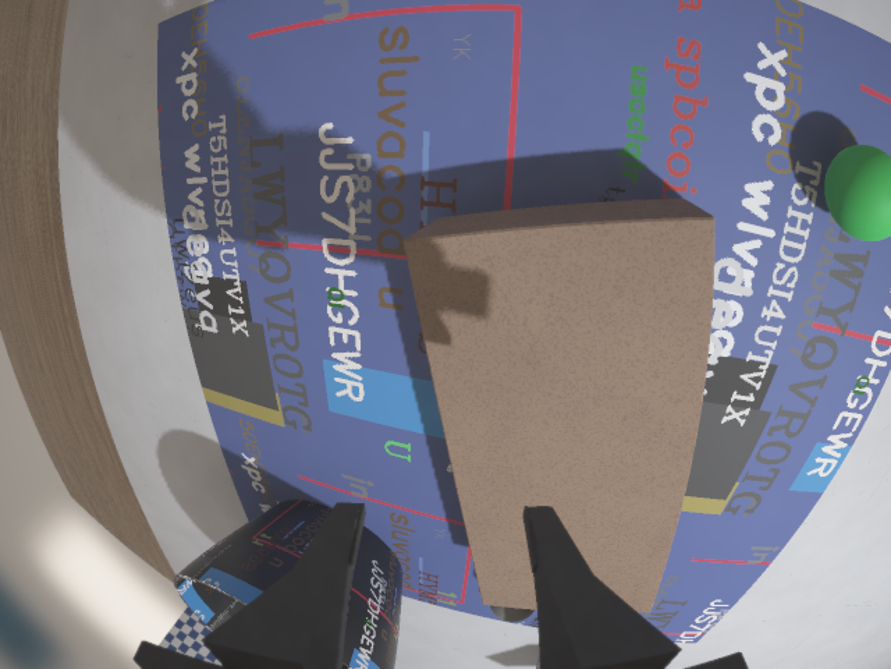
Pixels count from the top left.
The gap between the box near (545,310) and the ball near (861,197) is 6.3 centimeters.
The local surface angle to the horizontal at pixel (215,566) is 81 deg.
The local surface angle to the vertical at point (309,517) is 17 deg.
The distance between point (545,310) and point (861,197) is 13.4 centimeters.
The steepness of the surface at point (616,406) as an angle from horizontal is 0 deg.
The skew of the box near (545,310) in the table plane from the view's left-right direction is 80 deg.
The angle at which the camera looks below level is 59 deg.
